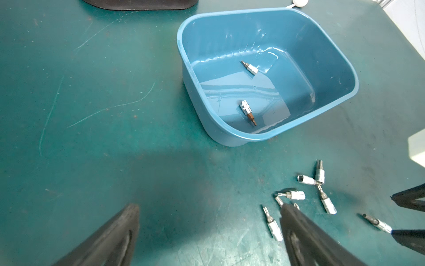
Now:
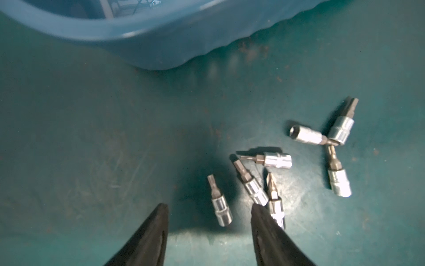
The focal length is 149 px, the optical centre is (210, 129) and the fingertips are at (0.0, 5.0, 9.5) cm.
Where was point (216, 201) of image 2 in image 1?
[270, 225]
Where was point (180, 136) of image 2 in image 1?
[243, 184]
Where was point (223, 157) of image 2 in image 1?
[268, 195]
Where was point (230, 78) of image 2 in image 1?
[263, 150]
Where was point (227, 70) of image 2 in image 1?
[261, 146]
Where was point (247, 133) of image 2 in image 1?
[277, 180]
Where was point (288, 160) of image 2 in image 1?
[303, 194]
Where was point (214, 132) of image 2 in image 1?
[260, 180]
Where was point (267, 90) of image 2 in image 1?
[281, 156]
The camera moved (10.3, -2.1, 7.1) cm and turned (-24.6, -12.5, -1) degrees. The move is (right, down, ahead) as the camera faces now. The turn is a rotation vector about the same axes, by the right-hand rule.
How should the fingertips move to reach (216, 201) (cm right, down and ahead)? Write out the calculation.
Same point in image 1: (270, 225)
Lens distortion: small
Without the rotation = (270, 225) rotated by (24.6, 12.5, 1) degrees = (297, 157)
Disparity in x = 297 − 216 = 81 px
Pixels from centre = 297 − 210 = 87 px
Depth = (focal length × move right − pixels from centre × move ahead) ÷ disparity = (149 × 10.3 − 87 × 7.1) ÷ 81 = (1534.7 − 617.7) ÷ 81 = 917 ÷ 81 = 11.3 cm
Right of the camera ≈ 0.5 cm
Down from the camera ≈ 5.1 cm
Offset = (right, down, depth) − fingertips = (0.5, 5.1, 11.3) − (0.0, 5.0, 9.5) = (0.5, 0.1, 1.8) cm
Between the fingers? no
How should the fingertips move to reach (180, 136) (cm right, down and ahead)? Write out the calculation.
Same point in image 1: (243, 184)
Lens distortion: small
Without the rotation = (243, 184) rotated by (24.6, 12.5, 1) degrees = (276, 120)
Disparity in x = 276 − 180 = 96 px
Pixels from centre = 276 − 210 = 66 px
Depth = (focal length × move right − pixels from centre × move ahead) ÷ disparity = (149 × 10.3 − 66 × 7.1) ÷ 96 = (1534.7 − 468.6) ÷ 96 = 1066.1 ÷ 96 = 11.1 cm
Right of the camera = (x − centre x) × depth ÷ focal length = (180 − 210) × 11.1 ÷ 149 = -2.2 cm
Down from the camera = (y − centre y) × depth ÷ focal length = (136 − 129) × 11.1 ÷ 149 = 0.5 cm
Offset = (right, down, depth) − fingertips = (-2.2, 0.5, 11.1) − (0.0, 5.0, 9.5) = (-2.2, -4.5, 1.6) cm
Between the fingers? no
